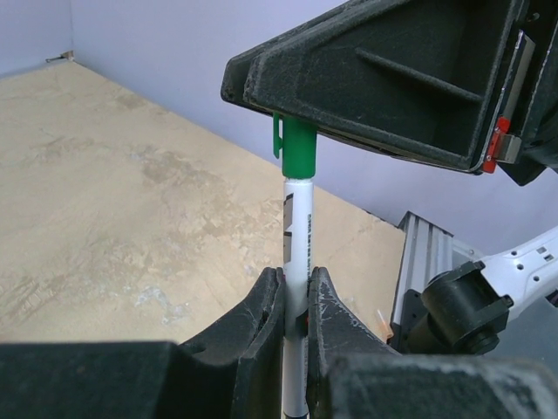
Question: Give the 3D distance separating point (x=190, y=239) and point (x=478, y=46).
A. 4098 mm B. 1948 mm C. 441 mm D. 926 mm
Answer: C

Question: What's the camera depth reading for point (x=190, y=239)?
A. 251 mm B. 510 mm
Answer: B

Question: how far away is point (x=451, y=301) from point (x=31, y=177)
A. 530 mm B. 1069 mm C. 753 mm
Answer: A

